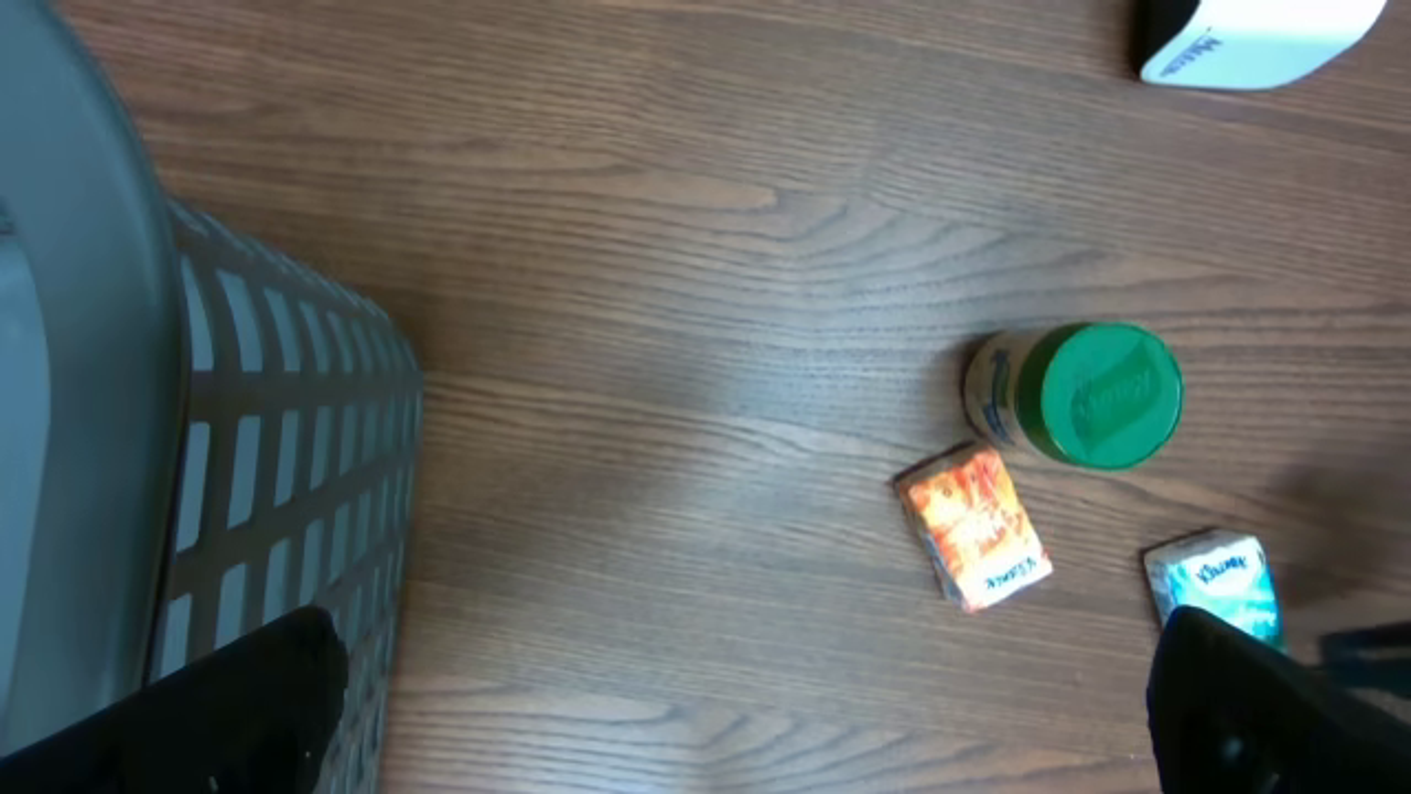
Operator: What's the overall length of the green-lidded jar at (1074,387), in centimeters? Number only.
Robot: 9.8
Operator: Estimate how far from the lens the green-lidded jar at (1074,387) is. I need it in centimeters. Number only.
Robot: 30.9
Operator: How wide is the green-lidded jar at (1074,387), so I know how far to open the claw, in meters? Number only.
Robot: 0.060
